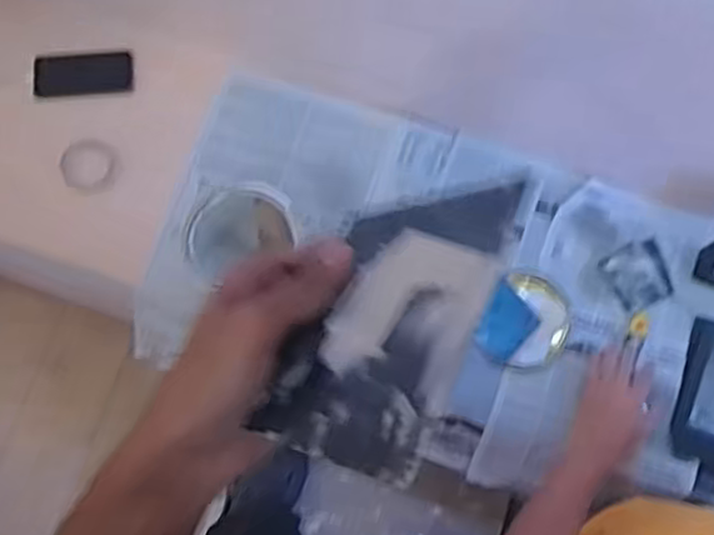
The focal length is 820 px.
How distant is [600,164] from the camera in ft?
4.359

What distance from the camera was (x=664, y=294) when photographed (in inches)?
50.78

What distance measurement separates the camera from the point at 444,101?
1369mm

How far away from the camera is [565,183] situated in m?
1.339

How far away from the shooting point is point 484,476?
4.246 ft

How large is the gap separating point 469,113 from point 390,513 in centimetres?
70.8

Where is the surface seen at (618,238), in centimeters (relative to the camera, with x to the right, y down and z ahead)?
(41.6, -4.7, 131.8)

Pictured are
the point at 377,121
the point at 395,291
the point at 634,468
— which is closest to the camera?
the point at 395,291

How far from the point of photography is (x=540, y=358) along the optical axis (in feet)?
4.192

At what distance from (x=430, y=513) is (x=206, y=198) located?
71.5cm

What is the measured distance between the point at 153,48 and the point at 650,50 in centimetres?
81.3

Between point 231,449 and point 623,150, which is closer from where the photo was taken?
point 231,449

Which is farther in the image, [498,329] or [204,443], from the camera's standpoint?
[498,329]

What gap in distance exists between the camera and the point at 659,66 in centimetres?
127.8

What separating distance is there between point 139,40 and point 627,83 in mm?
802

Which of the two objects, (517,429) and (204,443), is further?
(517,429)

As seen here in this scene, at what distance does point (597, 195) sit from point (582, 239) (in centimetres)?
7.5

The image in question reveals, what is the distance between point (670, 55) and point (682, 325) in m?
0.416

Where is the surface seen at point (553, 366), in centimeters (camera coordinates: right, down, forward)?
(30.4, 15.4, 128.0)

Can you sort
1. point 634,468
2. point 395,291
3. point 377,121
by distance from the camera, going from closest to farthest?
point 395,291, point 634,468, point 377,121

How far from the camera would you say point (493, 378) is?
4.176ft

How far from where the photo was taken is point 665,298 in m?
1.291

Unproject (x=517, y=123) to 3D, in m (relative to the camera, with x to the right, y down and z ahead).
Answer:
(0.259, -0.234, 1.340)
